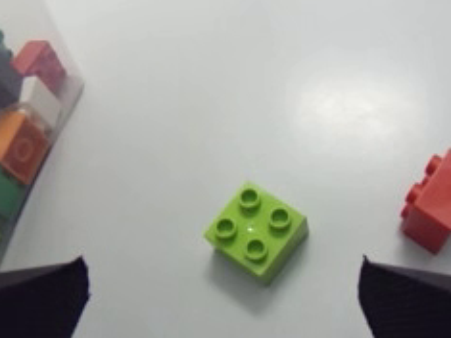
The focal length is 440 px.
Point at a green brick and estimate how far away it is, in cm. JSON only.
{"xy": [260, 231], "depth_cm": 17.6}
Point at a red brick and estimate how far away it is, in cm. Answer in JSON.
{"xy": [444, 200], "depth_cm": 15.0}
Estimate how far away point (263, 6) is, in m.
0.27
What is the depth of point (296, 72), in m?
0.24
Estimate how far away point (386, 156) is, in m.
0.20
